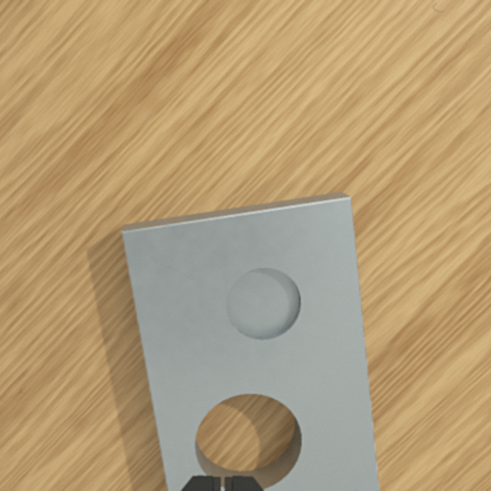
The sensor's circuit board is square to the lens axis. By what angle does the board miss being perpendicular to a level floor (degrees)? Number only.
76
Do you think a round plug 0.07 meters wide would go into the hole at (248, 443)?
No
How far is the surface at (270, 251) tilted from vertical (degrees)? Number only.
90
